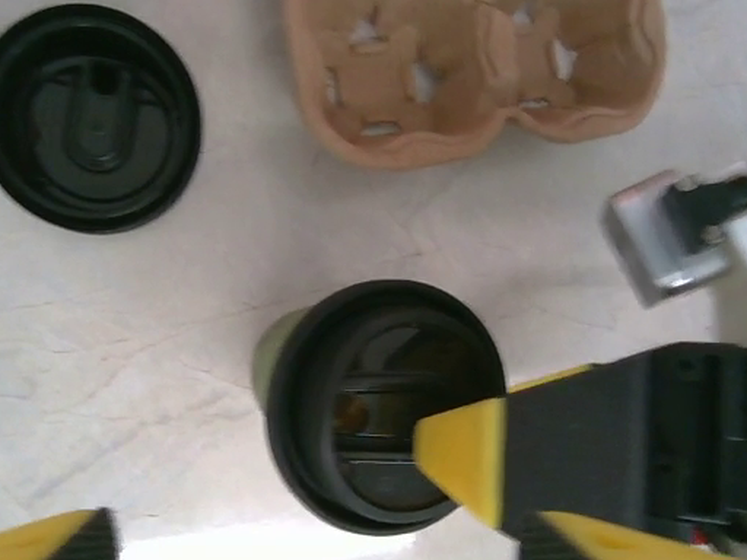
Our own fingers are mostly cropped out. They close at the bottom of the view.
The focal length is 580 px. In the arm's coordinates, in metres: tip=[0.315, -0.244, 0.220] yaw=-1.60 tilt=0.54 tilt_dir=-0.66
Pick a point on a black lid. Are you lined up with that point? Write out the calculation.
Black lid: pixel (86, 120)
Going straight down, the gripper lands at: (181, 386)
Offset right in the image ≈ -0.041 m
Offset up in the image ≈ 0.120 m
Image right, in the arm's axes = (cos(yaw), sin(yaw)) = (cos(-1.60), sin(-1.60)) = (-0.029, -1.000)
Image up, in the arm's axes = (-sin(yaw), cos(yaw)) = (1.000, -0.029)
Move = offset right × image right + offset up × image up = -0.041 × (-0.029, -1.000) + 0.120 × (1.000, -0.029) = (0.121, 0.038) m
Target = tip + move = (0.315, -0.244) + (0.121, 0.038) = (0.436, -0.206) m
Length of the move = √(0.121² + 0.038²) = 0.127 m
Lined up (within 0.02 m)? 0.127 ≥ 0.02, so no
